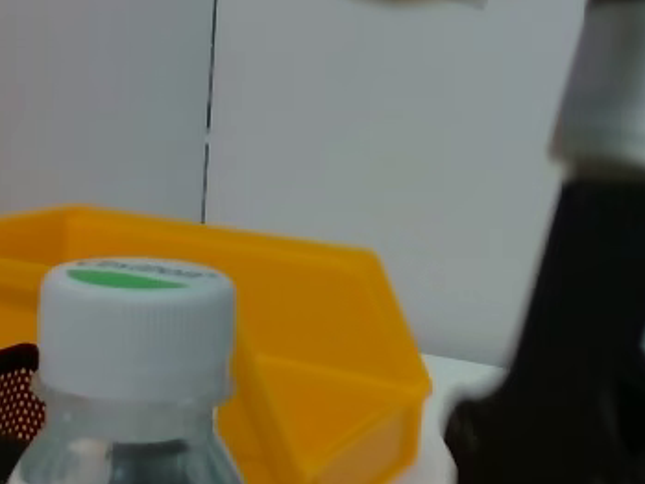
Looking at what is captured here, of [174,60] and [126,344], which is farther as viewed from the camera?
[174,60]

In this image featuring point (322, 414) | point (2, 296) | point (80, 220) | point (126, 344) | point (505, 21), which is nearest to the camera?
point (126, 344)

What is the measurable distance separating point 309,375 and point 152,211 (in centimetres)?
30.6

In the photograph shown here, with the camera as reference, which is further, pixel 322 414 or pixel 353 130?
pixel 353 130

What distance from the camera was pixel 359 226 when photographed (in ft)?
2.834

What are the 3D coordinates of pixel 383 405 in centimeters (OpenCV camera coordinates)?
(2.8, 7.6, 52.3)

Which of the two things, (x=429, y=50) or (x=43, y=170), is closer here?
(x=43, y=170)

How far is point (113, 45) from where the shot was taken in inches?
29.44

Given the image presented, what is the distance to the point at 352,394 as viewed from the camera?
544 mm

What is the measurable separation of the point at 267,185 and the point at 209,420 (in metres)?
0.696

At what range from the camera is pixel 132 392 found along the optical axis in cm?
17.9

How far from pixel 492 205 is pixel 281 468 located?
17.34 inches

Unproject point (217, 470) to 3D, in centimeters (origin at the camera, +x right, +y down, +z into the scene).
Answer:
(-1.8, 3.9, 19.3)

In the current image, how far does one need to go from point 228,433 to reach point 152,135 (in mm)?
409

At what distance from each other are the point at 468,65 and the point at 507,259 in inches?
5.72

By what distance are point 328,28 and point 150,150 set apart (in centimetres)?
16.5

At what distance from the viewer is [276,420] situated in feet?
1.386

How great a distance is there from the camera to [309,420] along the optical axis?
1.805 feet

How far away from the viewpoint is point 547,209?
815 millimetres

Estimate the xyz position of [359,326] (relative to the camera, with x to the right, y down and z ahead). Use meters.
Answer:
(0.018, 0.041, 0.547)

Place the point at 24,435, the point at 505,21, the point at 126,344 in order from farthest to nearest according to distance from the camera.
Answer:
the point at 505,21
the point at 24,435
the point at 126,344

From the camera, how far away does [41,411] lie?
15.45 inches

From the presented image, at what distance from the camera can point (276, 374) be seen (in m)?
0.562
